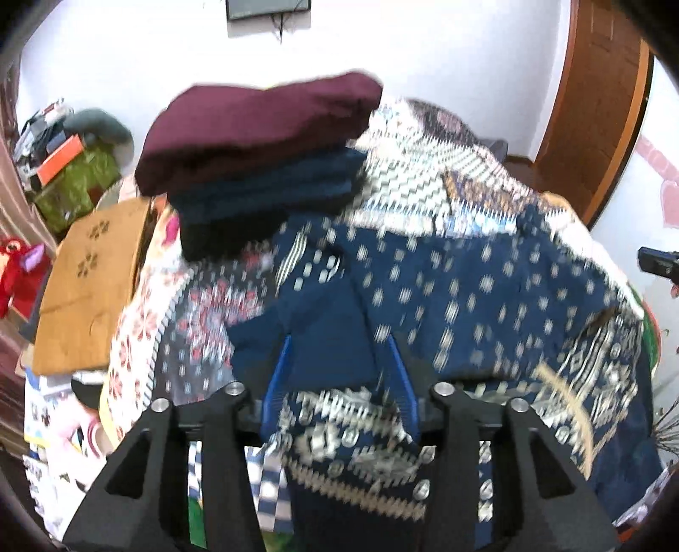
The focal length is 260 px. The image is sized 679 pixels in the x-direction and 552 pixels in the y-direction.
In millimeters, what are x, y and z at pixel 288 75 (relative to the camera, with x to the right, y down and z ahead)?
(-251, -994, 1003)

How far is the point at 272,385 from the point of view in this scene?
0.081 m

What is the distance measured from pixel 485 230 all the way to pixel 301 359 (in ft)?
1.093

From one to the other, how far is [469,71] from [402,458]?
1803 mm

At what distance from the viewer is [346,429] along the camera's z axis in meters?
0.169

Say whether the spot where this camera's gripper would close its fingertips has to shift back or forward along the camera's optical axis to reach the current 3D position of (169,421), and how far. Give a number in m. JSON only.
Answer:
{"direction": "back", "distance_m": 0.075}

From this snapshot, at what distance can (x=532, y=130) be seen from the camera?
4.650 feet

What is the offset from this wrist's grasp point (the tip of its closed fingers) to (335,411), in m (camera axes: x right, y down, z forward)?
(-0.002, 0.072, 0.052)

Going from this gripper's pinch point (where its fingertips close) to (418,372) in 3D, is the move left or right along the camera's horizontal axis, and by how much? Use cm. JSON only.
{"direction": "right", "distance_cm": 2.6}

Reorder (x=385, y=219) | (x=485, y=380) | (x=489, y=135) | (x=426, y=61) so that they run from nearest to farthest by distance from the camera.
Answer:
(x=485, y=380) < (x=385, y=219) < (x=426, y=61) < (x=489, y=135)

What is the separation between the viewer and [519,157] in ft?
5.311

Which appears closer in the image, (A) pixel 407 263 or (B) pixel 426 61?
(A) pixel 407 263

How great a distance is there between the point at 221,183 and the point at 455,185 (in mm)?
367

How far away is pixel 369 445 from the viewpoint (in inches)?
6.14

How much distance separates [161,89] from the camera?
0.828 metres

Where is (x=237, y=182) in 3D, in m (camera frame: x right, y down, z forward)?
(-0.107, -0.097, 0.247)

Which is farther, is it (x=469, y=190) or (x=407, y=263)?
(x=469, y=190)

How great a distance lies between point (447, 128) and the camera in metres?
0.618

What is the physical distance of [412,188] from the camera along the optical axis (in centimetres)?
37.0

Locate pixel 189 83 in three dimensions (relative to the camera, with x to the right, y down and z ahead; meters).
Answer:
(-0.743, -0.954, 0.870)

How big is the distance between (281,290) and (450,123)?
0.716m

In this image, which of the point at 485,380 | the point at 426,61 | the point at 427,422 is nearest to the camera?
the point at 427,422

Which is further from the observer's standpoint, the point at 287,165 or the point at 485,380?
the point at 287,165

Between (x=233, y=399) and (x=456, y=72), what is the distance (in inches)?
69.09

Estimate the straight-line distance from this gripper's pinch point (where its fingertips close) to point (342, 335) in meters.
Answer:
0.093

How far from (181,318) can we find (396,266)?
22.4 cm

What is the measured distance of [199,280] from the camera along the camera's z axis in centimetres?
26.0
